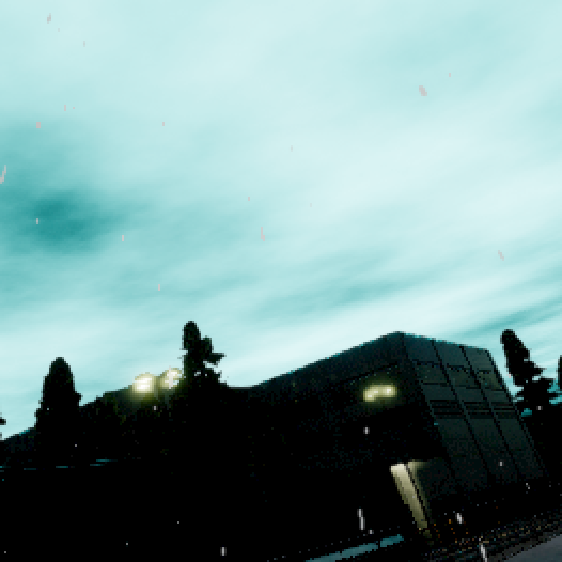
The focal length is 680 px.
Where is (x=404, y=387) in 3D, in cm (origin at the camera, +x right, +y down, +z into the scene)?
(915, 789, 6392)

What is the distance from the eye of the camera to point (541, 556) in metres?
31.7

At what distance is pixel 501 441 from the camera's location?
7506cm

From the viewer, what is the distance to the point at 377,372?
214 feet

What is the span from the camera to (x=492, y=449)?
71.9 meters

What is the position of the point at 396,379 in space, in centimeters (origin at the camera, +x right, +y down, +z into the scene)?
(859, 731, 6444)

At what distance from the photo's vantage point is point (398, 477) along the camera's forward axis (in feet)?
181

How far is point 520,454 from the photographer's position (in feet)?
257

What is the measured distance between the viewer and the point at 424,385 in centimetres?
6477

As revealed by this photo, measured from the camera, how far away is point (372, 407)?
65097 millimetres

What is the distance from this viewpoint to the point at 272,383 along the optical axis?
230 feet
